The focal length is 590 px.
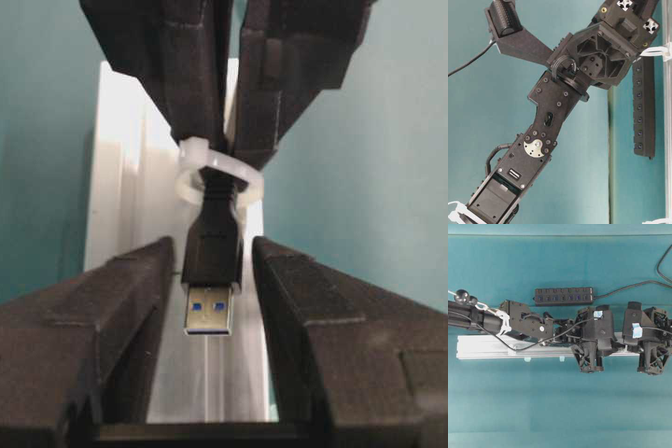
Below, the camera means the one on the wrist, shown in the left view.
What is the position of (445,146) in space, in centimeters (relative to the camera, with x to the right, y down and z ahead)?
(8.6, -3.0, 23.0)

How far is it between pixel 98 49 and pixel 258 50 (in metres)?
0.154

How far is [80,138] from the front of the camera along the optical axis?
9.14 inches

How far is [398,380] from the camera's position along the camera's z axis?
7.4 centimetres

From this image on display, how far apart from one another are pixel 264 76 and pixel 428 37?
16.1 centimetres

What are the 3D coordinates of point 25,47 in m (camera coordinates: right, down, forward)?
(-0.083, -0.074, 0.248)

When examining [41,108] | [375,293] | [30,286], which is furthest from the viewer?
[41,108]

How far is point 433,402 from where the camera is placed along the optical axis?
0.228 feet

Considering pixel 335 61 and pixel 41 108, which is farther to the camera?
pixel 41 108

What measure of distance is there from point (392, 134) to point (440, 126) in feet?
0.065

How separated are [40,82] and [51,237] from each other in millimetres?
68

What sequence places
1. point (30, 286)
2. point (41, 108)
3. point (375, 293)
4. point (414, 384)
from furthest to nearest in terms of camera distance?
1. point (41, 108)
2. point (30, 286)
3. point (375, 293)
4. point (414, 384)

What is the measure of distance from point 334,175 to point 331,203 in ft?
0.037

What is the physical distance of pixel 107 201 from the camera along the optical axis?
202mm

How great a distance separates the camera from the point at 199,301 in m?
0.158

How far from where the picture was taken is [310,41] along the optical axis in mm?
108

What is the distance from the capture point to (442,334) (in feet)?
0.269

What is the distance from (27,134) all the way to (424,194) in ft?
0.507

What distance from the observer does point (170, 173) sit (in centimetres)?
21.0

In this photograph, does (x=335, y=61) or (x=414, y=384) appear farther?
(x=335, y=61)

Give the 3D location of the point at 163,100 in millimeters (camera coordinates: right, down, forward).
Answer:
(-13, -27, 131)

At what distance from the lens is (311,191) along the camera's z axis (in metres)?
0.224

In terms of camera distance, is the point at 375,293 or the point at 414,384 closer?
the point at 414,384
